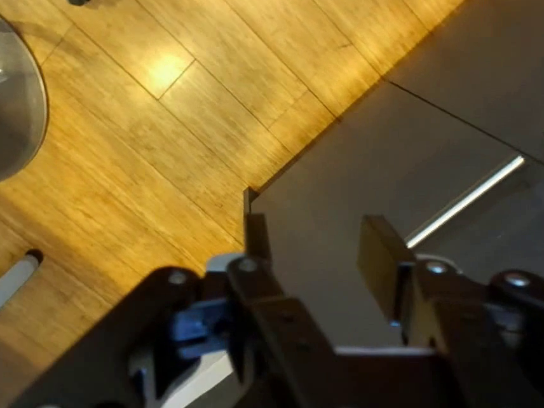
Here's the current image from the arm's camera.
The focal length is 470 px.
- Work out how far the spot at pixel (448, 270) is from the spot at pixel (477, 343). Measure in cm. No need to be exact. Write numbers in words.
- four centimetres
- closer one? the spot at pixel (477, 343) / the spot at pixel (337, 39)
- the spot at pixel (477, 343)
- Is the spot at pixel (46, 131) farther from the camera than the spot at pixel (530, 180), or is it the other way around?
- the spot at pixel (46, 131)
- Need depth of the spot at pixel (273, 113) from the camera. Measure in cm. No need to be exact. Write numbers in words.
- one hundred fifteen centimetres
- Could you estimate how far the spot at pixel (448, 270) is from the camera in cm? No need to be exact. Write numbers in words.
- thirteen centimetres
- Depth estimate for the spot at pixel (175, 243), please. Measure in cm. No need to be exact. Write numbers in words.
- one hundred thirty-one centimetres
